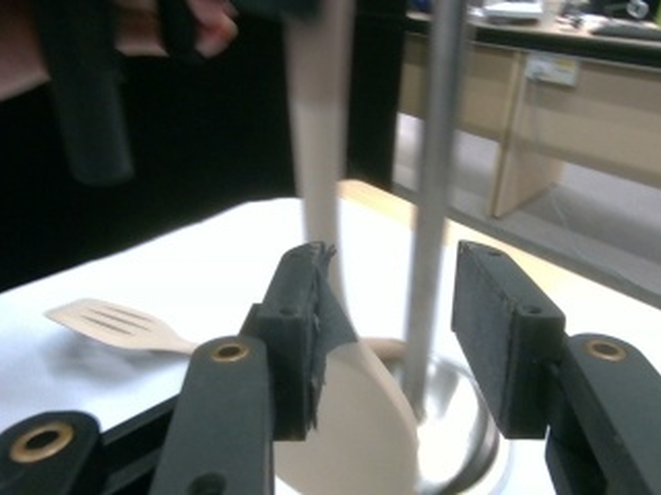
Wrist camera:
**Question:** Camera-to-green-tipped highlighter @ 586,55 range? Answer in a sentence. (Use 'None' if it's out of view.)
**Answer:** None

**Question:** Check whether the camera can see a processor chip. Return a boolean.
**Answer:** false

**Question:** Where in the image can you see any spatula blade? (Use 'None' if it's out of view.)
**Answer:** 352,411

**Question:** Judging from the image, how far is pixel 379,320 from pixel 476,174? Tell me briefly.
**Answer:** Estimated: 1.93 metres.

